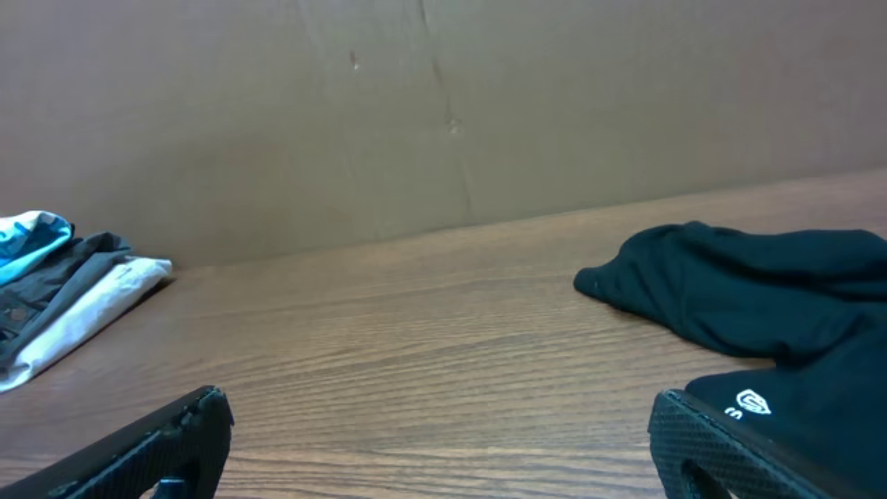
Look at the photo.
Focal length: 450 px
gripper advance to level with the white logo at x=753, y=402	5 inches
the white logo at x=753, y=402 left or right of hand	right
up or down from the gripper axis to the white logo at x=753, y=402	down
